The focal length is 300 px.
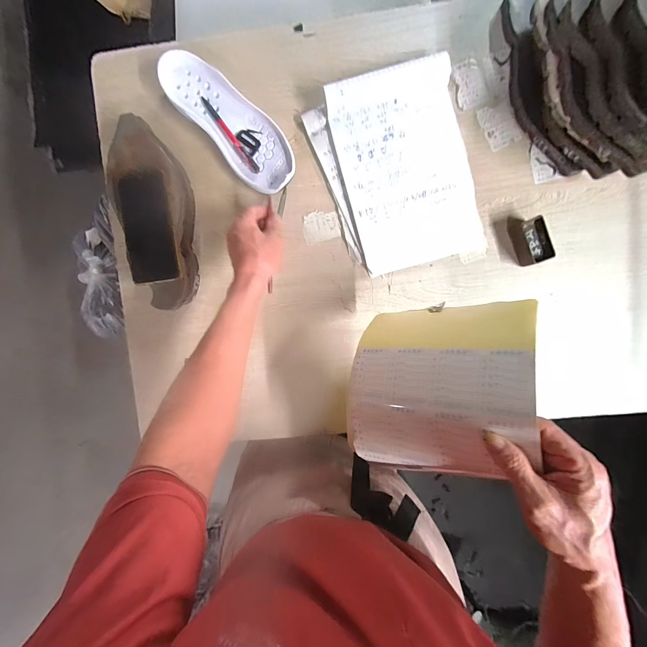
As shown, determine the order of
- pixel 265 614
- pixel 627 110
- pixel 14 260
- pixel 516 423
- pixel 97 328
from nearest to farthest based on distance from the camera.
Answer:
1. pixel 265 614
2. pixel 516 423
3. pixel 627 110
4. pixel 97 328
5. pixel 14 260

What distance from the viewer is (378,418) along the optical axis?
36.5cm

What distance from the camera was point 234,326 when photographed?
35.4 cm

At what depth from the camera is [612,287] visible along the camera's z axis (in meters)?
0.481

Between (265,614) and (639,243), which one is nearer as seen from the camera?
(265,614)

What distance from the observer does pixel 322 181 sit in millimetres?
498

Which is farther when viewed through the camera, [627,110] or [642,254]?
[642,254]

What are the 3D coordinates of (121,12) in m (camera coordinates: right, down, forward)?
(-0.596, -0.921, 0.887)

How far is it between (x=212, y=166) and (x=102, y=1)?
0.911 metres

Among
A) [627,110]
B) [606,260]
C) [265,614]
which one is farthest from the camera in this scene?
[606,260]

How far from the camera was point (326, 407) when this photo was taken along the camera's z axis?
51.4 cm

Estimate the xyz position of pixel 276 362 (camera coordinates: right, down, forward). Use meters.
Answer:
(-0.081, 0.066, 0.514)

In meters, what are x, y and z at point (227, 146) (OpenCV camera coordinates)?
(-0.154, -0.284, 0.480)

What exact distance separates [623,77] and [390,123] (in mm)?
275

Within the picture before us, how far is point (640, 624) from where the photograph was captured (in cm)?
58.7

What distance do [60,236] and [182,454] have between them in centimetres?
172.3

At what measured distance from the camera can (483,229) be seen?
0.489 meters

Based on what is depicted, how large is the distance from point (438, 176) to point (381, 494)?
52.4cm

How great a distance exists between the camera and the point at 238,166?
0.484 metres

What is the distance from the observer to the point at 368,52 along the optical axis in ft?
1.592

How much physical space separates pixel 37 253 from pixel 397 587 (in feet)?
6.277

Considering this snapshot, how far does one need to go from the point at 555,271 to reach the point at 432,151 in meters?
0.276

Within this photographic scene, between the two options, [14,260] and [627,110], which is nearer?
[627,110]
